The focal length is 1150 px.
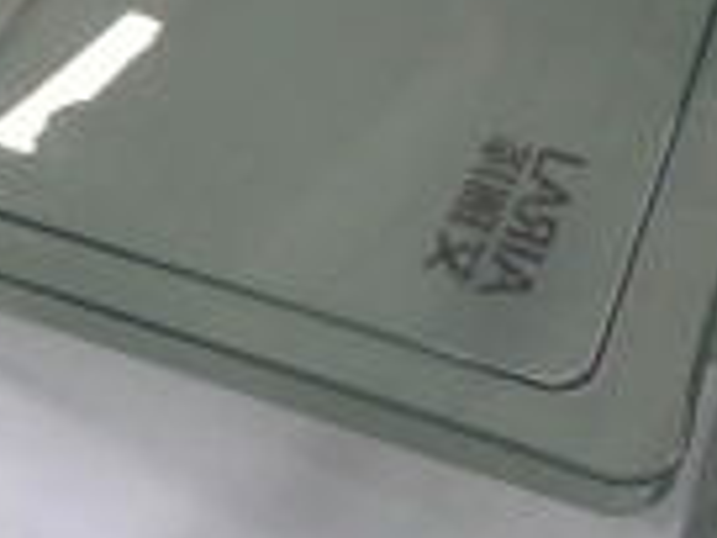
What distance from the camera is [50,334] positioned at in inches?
6.66

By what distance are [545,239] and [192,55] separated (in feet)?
0.22

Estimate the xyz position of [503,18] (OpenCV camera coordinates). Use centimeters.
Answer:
(2.6, -4.4, 20.2)

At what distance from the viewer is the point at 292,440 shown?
16.2 cm

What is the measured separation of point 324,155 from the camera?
18.6 cm

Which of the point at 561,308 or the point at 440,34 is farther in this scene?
the point at 440,34

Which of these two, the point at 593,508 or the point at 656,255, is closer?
the point at 593,508

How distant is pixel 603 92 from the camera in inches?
7.66

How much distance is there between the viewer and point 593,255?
0.18 m

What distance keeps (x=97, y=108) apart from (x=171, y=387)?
2.03 inches

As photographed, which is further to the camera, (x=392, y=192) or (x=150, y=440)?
(x=392, y=192)

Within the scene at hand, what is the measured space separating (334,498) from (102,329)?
4.2 cm

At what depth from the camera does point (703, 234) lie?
18.0 centimetres

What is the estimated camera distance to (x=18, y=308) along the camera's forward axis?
171mm

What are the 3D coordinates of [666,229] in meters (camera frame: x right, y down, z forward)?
(0.050, -0.006, 0.181)

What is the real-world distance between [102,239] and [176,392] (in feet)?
0.09

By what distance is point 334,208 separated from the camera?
0.18 metres
